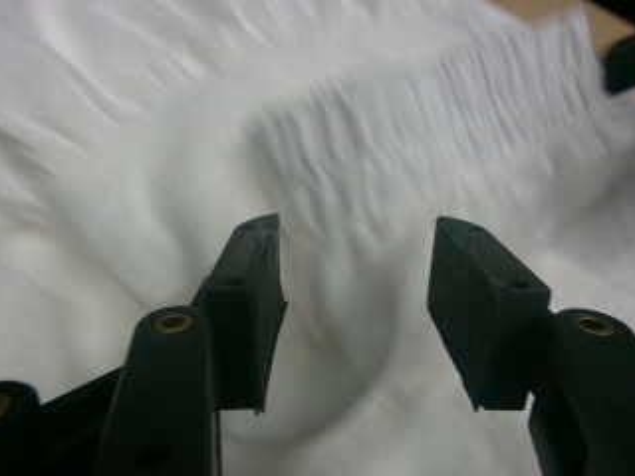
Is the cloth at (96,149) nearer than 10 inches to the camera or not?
Yes

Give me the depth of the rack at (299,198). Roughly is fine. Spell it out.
Rack not visible

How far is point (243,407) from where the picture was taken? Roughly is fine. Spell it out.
Three inches

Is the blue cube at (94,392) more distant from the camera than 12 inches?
Not in the image

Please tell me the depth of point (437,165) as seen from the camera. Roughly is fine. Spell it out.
Ten inches

